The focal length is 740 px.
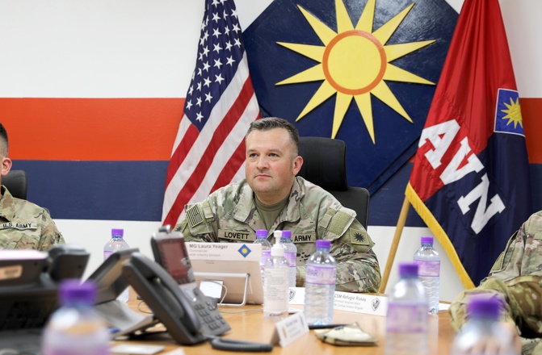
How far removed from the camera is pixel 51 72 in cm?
470

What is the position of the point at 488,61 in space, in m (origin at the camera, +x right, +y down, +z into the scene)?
(1.19, -0.63, 3.98)

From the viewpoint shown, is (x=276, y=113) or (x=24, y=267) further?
(x=276, y=113)

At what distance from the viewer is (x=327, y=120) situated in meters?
4.28

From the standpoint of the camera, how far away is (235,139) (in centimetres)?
428

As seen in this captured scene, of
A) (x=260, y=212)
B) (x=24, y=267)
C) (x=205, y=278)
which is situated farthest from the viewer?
(x=260, y=212)

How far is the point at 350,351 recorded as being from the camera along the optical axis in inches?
68.7

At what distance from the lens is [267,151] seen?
319 cm

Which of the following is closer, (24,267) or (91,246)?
(24,267)

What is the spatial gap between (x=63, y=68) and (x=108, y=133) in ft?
1.67

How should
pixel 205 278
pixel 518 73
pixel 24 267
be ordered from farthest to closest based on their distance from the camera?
pixel 518 73 > pixel 205 278 > pixel 24 267

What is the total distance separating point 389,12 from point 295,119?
0.82 metres

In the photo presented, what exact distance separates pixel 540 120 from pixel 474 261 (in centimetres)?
89

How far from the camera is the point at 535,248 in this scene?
3.08m

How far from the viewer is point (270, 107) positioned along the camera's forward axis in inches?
173

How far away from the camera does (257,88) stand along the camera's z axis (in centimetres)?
440

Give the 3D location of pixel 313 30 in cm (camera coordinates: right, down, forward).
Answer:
(25, -86, 431)

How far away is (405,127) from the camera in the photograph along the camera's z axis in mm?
4192

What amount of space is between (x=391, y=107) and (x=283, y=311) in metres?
2.22

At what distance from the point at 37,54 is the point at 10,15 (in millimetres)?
313

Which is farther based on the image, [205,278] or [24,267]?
[205,278]

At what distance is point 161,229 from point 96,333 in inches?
39.7

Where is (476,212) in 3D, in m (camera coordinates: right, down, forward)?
(1.10, 0.19, 3.89)
